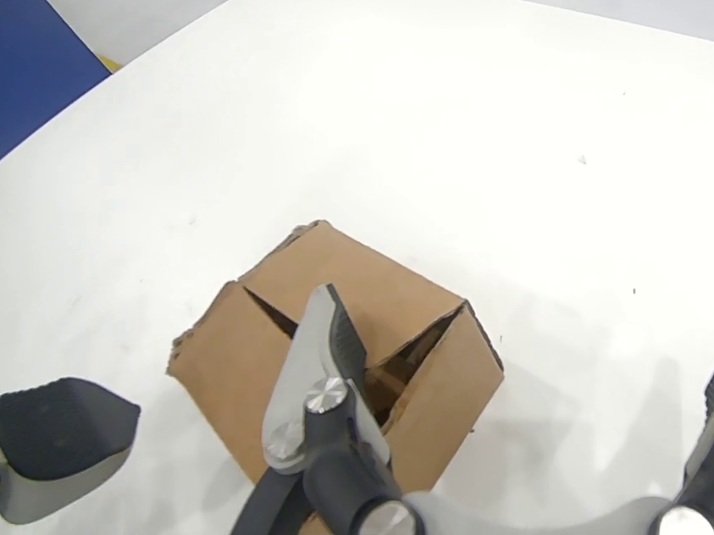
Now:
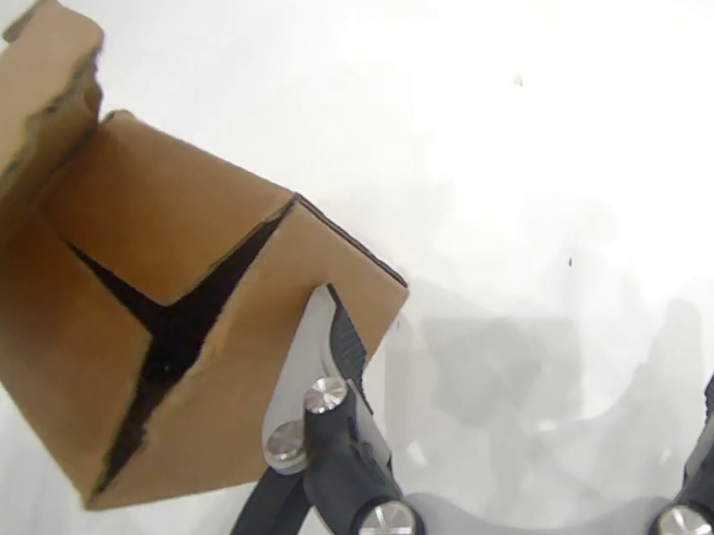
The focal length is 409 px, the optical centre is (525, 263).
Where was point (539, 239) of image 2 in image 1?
[593, 293]
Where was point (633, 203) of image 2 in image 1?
[667, 265]
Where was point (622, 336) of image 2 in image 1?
[666, 367]
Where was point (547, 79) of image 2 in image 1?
[591, 174]
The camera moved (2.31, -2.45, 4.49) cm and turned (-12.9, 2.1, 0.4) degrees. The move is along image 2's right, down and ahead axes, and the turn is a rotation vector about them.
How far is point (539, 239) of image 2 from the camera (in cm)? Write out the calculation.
Same point in image 1: (593, 293)
Lens distortion: small
Without the rotation = (593, 293) rotated by (12.9, -2.1, -0.4) degrees = (578, 200)
Shift in x = 578 - 539 = 39 px
Pixels from centre = 578 - 525 = 53 px
Depth = (focal length * move right - pixels from centre * move ahead) / shift = (409 * 2.31 - 53 * 4.49) / 39 = (944.79 - 237.97) / 39 = 706.82 / 39 = 18.1 cm
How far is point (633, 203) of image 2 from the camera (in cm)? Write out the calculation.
Same point in image 1: (667, 265)
Lens distortion: small
Without the rotation = (667, 265) rotated by (12.9, -2.1, -0.4) degrees = (653, 171)
Shift in y = 171 - 203 = -32 px
Pixels from centre = 171 - 263 = -92 px
Depth = (focal length * move down - pixels from centre * move ahead) / shift = (409 * (-2.45) - (-92) * 4.49) / (-32) = (-1002.05 - (-413.08)) / (-32) = -588.97 / (-32) = 18.4 cm
